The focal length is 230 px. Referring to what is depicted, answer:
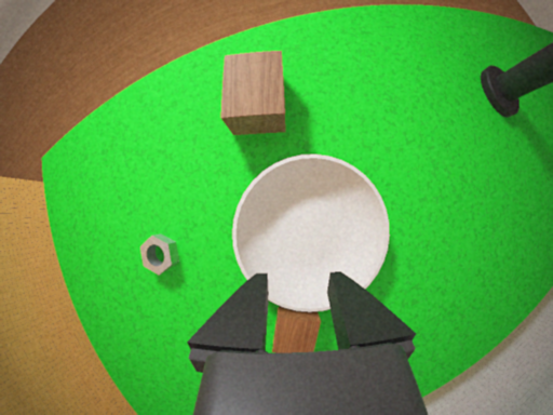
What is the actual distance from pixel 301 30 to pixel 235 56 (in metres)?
0.122

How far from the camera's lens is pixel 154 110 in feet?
0.834

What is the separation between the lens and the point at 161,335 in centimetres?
24.9

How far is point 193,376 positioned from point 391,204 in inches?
13.14

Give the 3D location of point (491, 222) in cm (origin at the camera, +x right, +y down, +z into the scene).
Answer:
(30.3, 2.1, 23.0)

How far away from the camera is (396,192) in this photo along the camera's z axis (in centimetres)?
23.9

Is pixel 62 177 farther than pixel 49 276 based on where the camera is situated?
No

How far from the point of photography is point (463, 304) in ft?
0.756

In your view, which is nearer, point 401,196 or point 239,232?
point 239,232

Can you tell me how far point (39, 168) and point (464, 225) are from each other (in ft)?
8.454

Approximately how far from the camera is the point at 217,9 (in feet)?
4.002

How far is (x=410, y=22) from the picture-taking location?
24.0cm

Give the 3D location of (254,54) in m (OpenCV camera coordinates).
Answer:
(-0.022, -0.151, 0.197)

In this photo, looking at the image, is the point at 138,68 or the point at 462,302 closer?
the point at 462,302

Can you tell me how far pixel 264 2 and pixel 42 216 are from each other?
175.6cm

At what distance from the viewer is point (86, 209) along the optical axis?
0.844 ft

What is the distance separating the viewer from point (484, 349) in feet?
0.737
